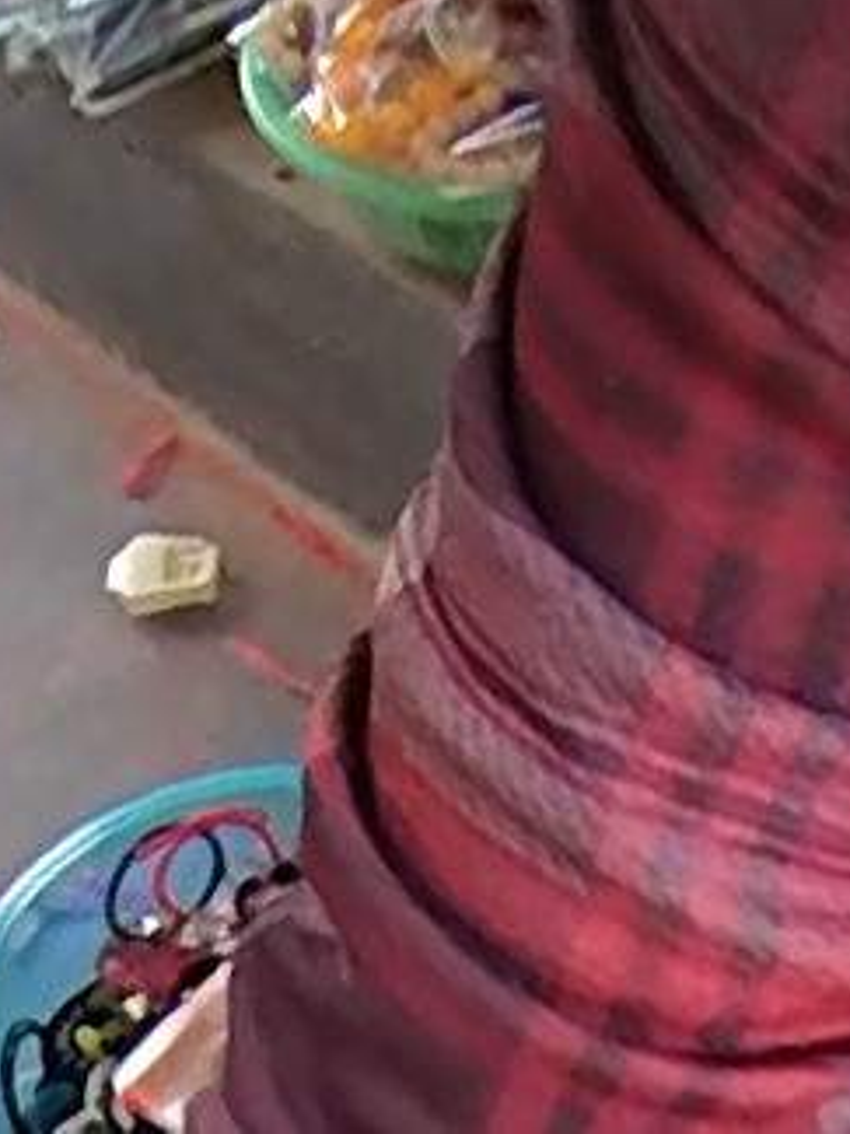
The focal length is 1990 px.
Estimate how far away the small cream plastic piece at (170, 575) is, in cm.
94.1
